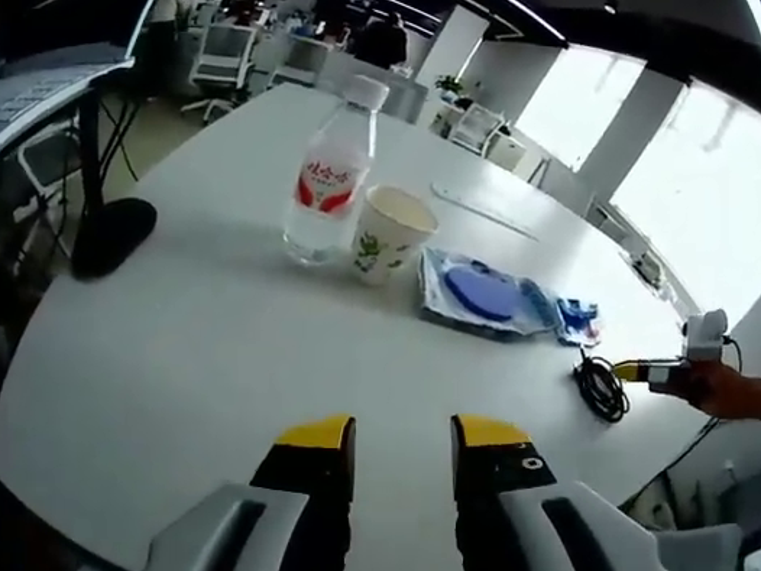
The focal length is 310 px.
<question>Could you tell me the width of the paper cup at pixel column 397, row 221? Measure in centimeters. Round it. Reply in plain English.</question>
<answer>Approximately 6 centimeters.</answer>
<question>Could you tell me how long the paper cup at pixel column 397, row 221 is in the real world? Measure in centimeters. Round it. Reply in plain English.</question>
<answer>I make the paper cup at pixel column 397, row 221 about 9 centimeters.</answer>
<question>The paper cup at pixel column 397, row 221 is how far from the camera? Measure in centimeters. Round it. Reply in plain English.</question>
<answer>Roughly 25 centimeters.</answer>
